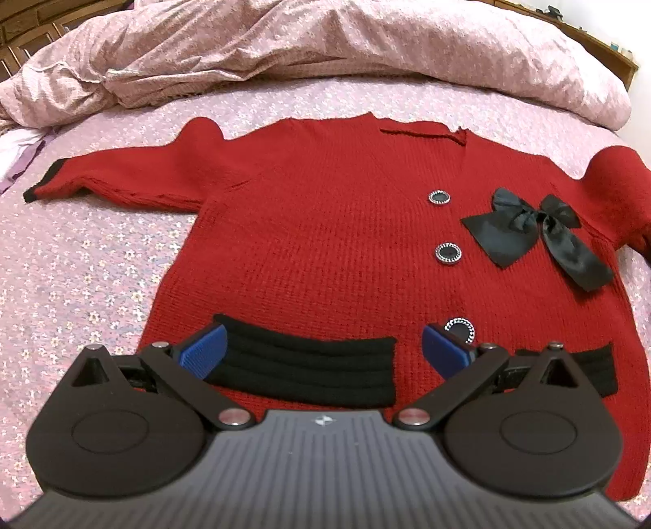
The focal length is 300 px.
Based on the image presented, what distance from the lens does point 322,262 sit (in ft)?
0.779

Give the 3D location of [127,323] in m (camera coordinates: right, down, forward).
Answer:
(-0.162, 0.052, 0.209)

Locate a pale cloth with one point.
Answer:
(20, 147)

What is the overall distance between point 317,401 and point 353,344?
0.044m

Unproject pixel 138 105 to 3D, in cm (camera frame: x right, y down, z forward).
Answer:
(-39.2, -32.0, 49.3)

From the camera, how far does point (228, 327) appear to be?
202mm

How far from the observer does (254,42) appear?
456 millimetres

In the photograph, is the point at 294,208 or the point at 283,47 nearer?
the point at 294,208

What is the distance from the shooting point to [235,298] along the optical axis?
214 mm

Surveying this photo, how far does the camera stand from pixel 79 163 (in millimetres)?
358

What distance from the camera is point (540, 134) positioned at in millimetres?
422

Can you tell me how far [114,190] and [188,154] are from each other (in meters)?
0.100

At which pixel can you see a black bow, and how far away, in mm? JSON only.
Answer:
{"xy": [533, 227], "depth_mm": 264}

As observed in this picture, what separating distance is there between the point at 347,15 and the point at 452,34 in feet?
0.652

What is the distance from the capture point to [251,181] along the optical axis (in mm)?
306

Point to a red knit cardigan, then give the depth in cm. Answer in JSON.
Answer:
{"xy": [325, 227], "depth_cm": 26.5}

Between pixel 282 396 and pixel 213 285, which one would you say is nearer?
pixel 282 396

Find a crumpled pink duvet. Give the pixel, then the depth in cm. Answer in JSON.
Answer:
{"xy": [325, 52], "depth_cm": 45.8}

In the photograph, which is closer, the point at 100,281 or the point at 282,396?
the point at 282,396

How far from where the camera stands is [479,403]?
6.2cm

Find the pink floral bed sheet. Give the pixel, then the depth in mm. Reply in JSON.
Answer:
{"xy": [81, 285], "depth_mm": 231}

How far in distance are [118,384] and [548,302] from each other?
287 millimetres
